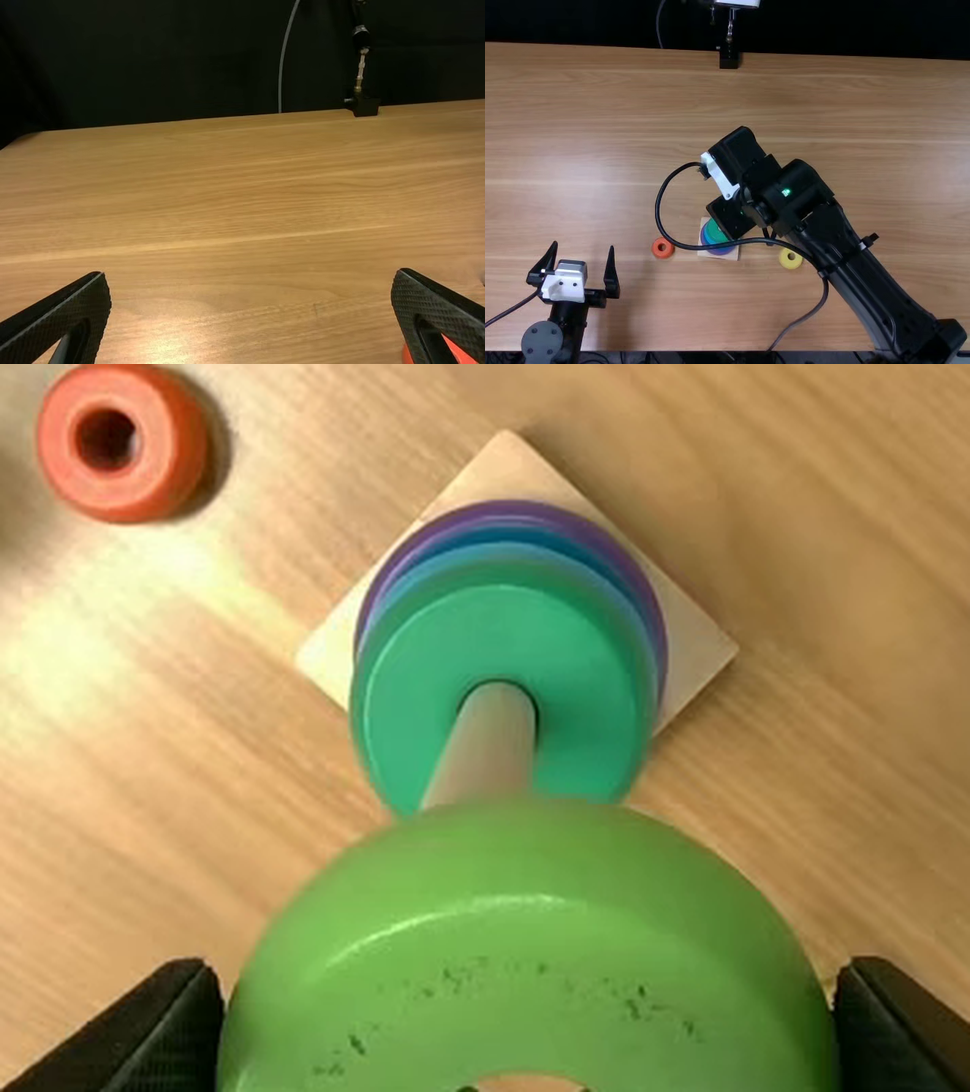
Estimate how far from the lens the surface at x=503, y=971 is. 8.1 cm, roughly.
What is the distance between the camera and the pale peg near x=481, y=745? Roughly 16.3 cm from the viewpoint.
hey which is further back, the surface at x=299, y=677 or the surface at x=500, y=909 That would be the surface at x=299, y=677.
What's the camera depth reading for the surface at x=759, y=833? The surface at x=759, y=833 sits about 30.2 cm away.
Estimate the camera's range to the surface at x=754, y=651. About 29.0 cm from the camera.
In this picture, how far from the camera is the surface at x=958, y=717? Roughly 29.1 cm from the viewpoint.
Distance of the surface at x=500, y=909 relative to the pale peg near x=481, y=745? The distance is about 8.4 cm.
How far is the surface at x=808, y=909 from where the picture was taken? Depth: 30.6 cm.
